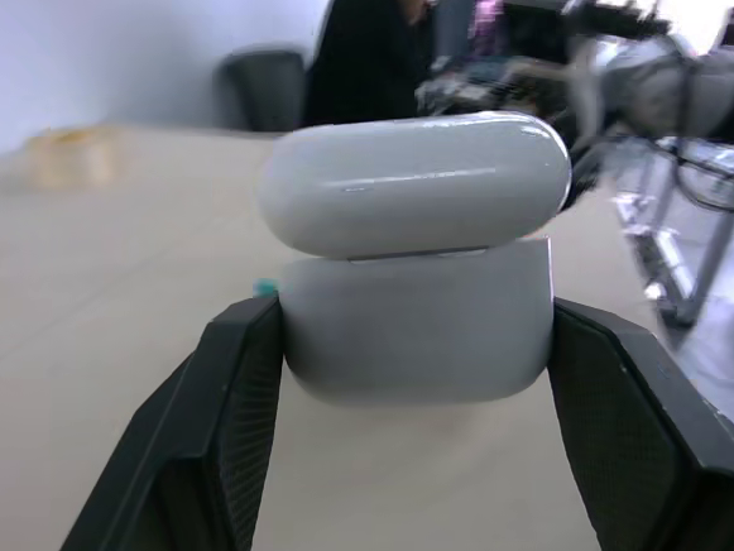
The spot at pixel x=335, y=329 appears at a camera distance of 8.9 cm.
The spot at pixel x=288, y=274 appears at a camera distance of 9.2 cm.
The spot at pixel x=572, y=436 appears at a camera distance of 8.4 cm.
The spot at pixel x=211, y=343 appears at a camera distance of 7.6 cm.
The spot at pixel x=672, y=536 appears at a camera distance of 6.1 cm.
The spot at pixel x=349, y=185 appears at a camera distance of 8.1 cm.
